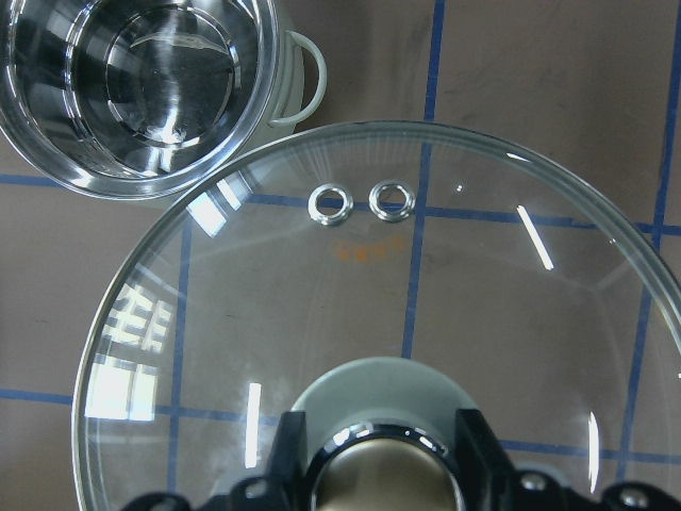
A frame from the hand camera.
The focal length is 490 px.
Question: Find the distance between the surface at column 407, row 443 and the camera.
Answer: 135 mm.

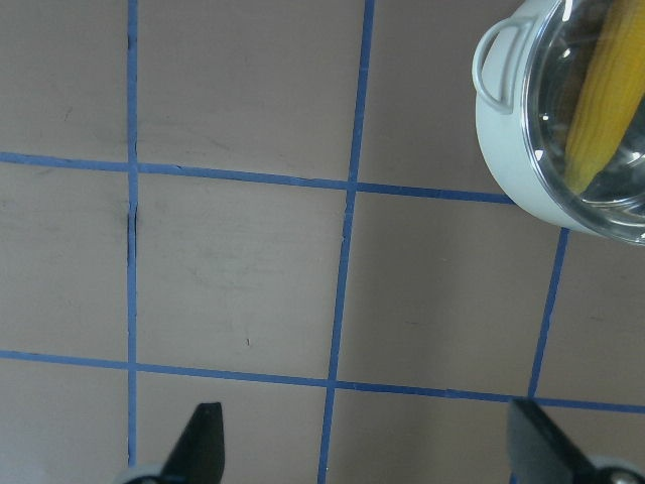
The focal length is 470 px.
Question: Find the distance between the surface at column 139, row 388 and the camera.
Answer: 568 mm.

